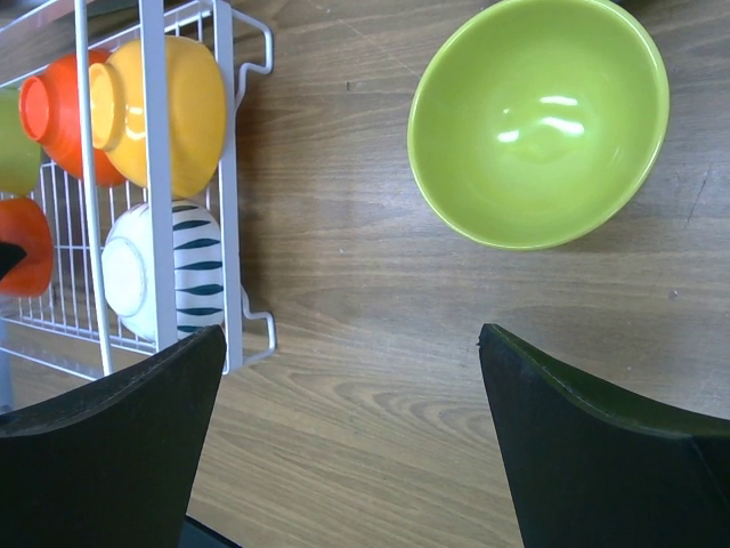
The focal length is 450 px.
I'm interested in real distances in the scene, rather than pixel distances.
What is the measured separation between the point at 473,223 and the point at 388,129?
112 mm

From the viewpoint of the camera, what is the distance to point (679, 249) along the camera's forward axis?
0.720ft

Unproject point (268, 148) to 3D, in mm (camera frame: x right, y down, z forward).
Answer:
(-79, -101, 354)

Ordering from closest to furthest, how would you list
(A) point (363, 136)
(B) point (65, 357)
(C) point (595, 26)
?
(C) point (595, 26)
(A) point (363, 136)
(B) point (65, 357)

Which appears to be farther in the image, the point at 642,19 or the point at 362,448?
the point at 362,448

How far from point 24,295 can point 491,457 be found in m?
0.507

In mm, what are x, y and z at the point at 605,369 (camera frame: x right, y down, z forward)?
(130, 51, 243)

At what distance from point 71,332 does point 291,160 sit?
0.405 m

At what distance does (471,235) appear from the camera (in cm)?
21.3

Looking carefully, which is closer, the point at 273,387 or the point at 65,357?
the point at 273,387

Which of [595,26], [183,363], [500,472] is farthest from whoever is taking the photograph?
[500,472]

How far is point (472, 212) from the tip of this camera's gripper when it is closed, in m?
0.109

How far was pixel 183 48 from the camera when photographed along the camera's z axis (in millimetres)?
280

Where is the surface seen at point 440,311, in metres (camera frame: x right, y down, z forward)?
(0.047, 0.022, 0.291)

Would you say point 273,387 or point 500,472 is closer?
point 500,472

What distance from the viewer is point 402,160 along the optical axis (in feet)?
0.965

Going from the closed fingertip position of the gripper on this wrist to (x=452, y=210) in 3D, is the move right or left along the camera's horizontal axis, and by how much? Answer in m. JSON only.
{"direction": "right", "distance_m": 0.048}

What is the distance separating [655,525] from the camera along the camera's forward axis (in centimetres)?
6.2

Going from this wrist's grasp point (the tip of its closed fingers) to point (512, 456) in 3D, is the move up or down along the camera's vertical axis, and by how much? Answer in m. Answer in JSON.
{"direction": "down", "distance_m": 0.027}

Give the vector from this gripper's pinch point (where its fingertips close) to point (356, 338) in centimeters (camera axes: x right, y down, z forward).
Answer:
(-0.3, 2.6, 17.9)

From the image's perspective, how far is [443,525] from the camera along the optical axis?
0.307m

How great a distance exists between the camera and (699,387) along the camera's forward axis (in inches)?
8.70

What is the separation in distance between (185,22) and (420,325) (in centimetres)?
27.6

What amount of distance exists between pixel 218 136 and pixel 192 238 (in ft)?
0.230

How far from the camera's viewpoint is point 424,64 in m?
0.279

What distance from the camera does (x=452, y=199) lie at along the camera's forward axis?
0.227m

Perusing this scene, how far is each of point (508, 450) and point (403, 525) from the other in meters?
0.244
